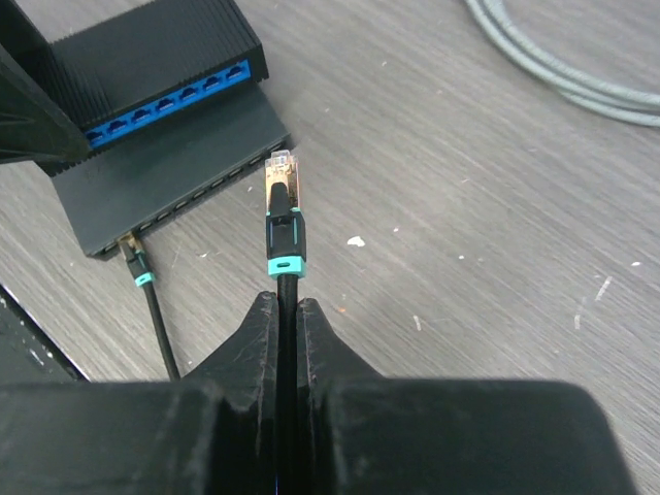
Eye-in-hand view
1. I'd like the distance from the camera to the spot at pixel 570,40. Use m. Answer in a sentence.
Seen from the camera, the spot at pixel 570,40 lies at a depth of 0.313 meters.
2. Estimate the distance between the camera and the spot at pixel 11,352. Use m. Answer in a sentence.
In this image, the depth of the spot at pixel 11,352 is roughly 0.298 meters.
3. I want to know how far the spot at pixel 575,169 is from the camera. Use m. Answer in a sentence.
Measured from the camera, the spot at pixel 575,169 is 0.297 meters away.
